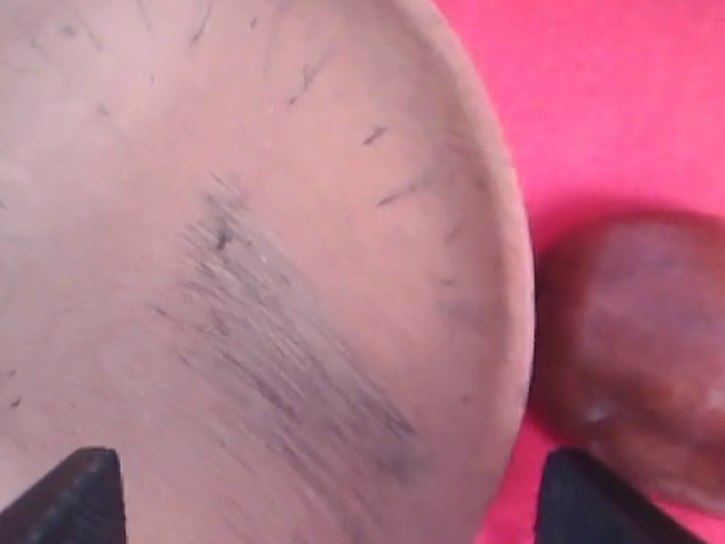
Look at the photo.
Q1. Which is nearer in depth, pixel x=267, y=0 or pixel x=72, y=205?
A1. pixel x=267, y=0

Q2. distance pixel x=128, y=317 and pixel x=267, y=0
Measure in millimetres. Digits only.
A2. 68

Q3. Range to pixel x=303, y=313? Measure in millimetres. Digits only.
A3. 149

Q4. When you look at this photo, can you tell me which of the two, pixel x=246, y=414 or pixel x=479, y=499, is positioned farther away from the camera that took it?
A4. pixel x=246, y=414

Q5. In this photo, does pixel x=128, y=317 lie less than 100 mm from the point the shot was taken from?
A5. No.

